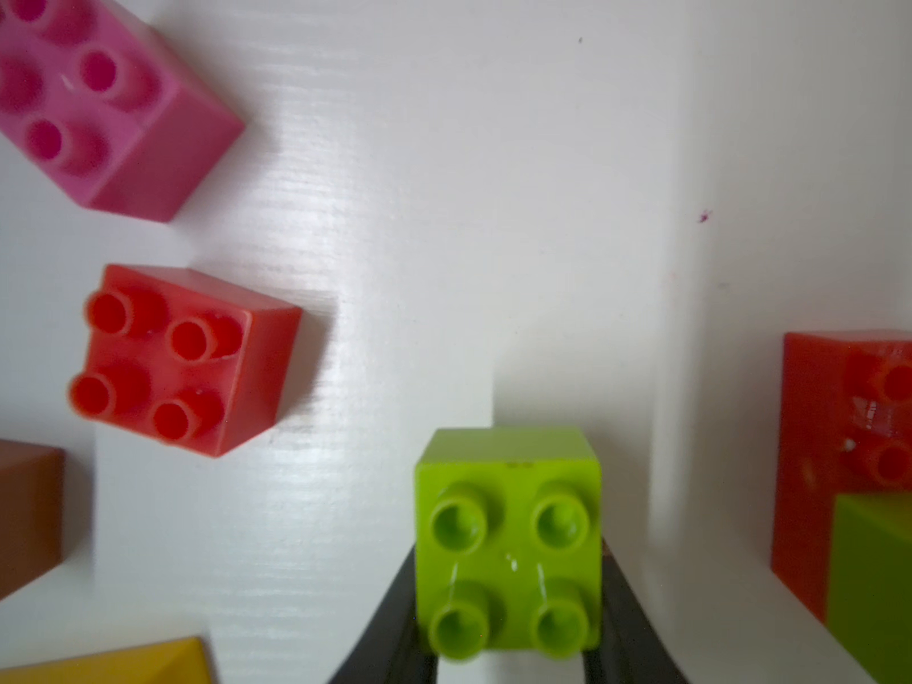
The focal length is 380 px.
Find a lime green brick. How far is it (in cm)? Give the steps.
Pixel: (507, 485)
Edges: (416, 544), (600, 541)
Size in pixels = √((600 − 416)² + (544 − 541)²) = 184 px
Physical size ≈ 3.3 cm
Depth = focal length × physical size ÷ size in pixels = 380 × 3.3 ÷ 184 = 6.8 cm
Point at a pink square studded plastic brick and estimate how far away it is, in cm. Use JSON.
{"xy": [74, 77], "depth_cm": 7.1}
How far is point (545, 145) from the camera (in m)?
0.092
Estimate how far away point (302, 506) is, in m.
0.101
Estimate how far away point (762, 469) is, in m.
0.103
